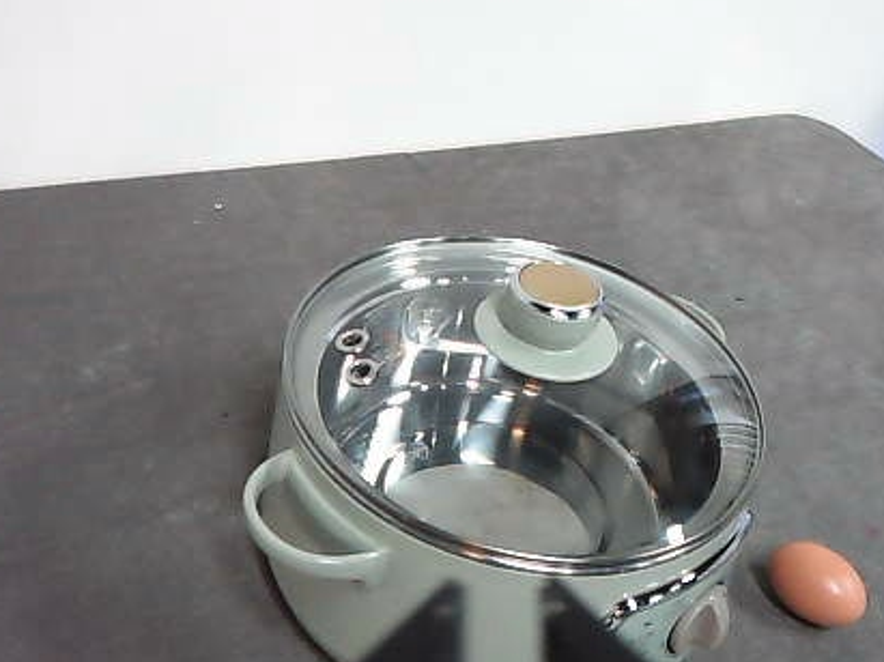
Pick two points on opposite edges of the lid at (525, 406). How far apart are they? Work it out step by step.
Physical size ≈ 23.1 cm
Opposite edges: (290, 328), (751, 482)
Size in pixels = sqrt((751 - 290)^2 + (482 - 328)^2) = 486 px
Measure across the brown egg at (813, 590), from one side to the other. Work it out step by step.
Physical size ≈ 4.3 cm
Opposite edges: (801, 617), (833, 552)
Size in pixels = sqrt((833 - 801)^2 + (617 - 552)^2) = 72 px
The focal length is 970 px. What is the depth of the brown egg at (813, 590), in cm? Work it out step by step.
Distance from the camera = focal length * physical size / size in pixels = 970 * 4.3 / 72 = 57.9 cm
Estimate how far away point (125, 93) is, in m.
0.738
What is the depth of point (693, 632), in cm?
44.0
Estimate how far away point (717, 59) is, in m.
1.036
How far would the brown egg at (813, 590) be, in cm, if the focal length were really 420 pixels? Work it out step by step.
Distance from the camera = focal length * physical size / size in pixels = 420 * 4.3 / 72 = 25.1 cm
